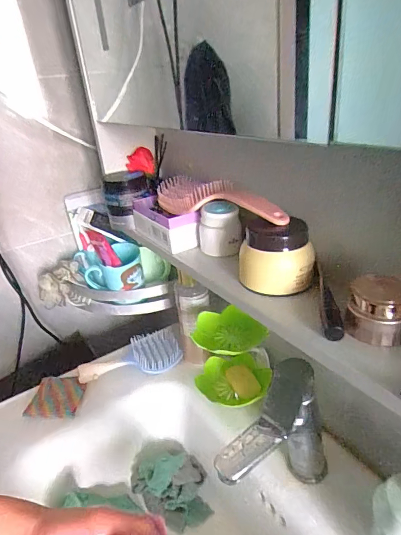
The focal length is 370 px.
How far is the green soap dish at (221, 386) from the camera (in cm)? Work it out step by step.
Opposite edges: (194, 378), (271, 378)
Real size ≈ 11.9 cm
Apparent size = 271 − 194 = 77 px
Depth = focal length × real size ÷ apparent size = 370 × 11.9 ÷ 77 = 57.2 cm
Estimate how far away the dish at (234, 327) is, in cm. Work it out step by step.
Opposite edges: (191, 333), (268, 333)
Real size ≈ 11.4 cm
Apparent size = 268 − 191 = 77 px
Depth = focal length × real size ÷ apparent size = 370 × 11.4 ÷ 77 = 54.8 cm
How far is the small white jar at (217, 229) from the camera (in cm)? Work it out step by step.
Opposite edges: (220, 200), (220, 258)
Real size ≈ 7.6 cm
Apparent size = 258 − 200 = 58 px
Depth = focal length × real size ÷ apparent size = 370 × 7.6 ÷ 58 = 48.5 cm
